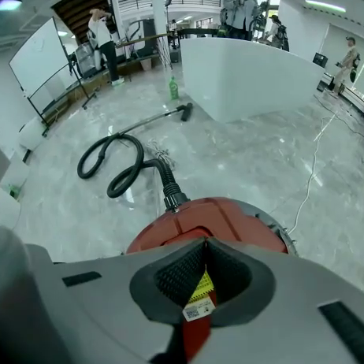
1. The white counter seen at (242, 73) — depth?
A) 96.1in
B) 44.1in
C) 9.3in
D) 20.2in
D
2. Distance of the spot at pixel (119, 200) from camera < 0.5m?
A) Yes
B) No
B
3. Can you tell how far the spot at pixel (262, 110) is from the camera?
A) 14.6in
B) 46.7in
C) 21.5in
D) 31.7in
D
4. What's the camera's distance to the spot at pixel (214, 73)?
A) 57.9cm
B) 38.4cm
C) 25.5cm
A
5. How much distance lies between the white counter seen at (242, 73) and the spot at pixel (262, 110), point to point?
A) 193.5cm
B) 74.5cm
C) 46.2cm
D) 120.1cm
C
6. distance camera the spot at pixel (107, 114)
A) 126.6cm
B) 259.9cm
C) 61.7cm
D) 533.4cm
A
